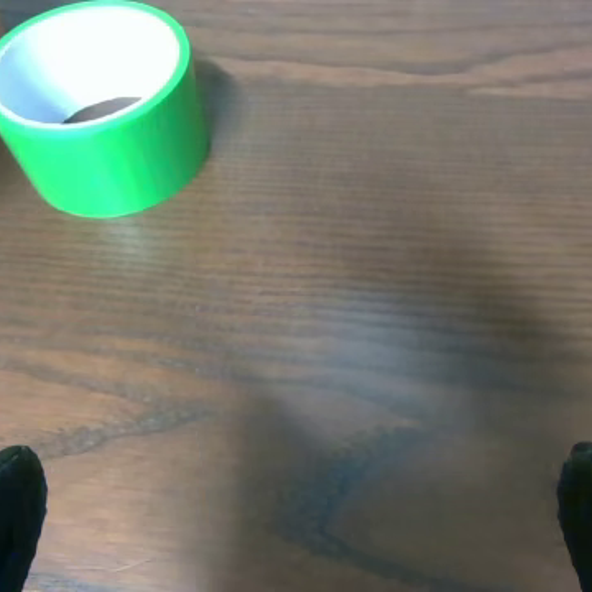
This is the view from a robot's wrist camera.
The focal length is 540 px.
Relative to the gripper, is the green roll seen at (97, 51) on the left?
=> Yes
